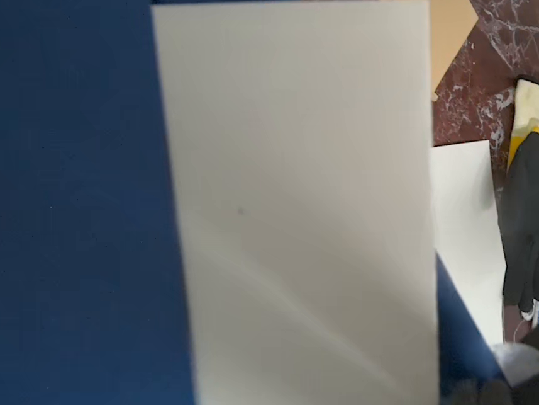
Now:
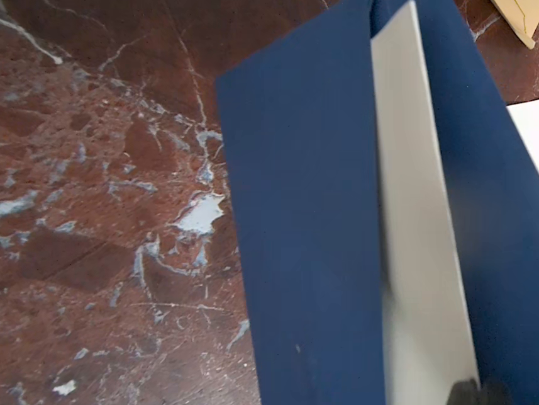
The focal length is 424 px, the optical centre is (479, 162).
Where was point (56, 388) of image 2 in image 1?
out of view
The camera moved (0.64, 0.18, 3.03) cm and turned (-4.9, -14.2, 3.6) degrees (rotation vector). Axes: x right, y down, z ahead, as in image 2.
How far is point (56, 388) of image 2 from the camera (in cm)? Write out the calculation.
Same point in image 1: out of view, so can't triangulate
Estimated depth: about 17.0 cm
